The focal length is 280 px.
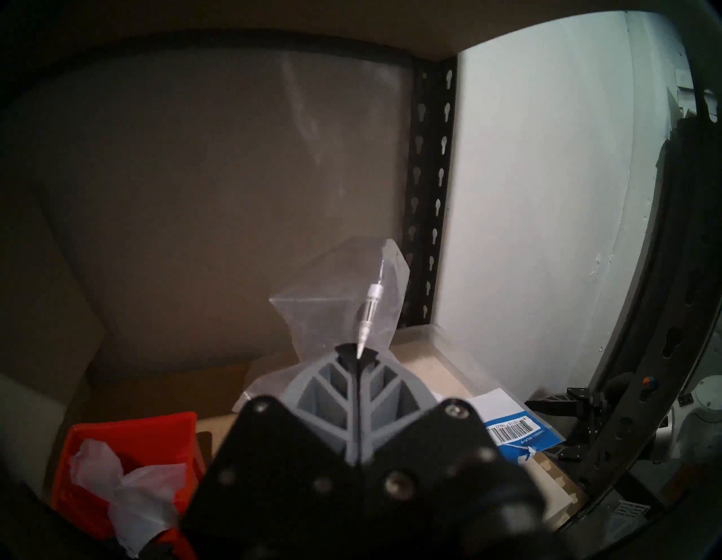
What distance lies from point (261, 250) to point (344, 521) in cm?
31.0

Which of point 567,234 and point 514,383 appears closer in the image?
point 567,234

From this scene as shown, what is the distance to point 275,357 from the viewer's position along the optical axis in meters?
0.321

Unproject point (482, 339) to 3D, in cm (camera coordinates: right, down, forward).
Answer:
(25.3, 12.4, 54.3)

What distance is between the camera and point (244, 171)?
28.3 centimetres

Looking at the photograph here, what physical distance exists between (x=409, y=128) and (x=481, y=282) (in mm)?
290

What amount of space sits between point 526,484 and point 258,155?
326 millimetres

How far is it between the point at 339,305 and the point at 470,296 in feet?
1.314

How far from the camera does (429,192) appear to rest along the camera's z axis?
34.8cm

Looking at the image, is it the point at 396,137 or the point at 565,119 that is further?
the point at 565,119

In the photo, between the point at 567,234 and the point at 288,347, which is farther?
the point at 567,234

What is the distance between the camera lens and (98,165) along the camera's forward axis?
0.221 metres

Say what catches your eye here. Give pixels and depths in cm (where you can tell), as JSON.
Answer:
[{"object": "red case", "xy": [128, 434], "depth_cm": 16.0}, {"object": "crumpled clear bag", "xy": [128, 485]}]

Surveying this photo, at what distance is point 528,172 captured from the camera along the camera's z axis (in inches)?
16.97

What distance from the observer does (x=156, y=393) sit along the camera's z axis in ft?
0.944

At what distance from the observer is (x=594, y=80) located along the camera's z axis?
1.365ft

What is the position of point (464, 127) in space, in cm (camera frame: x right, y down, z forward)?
(14.6, -21.0, 36.1)

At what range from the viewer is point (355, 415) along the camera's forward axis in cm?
8.3
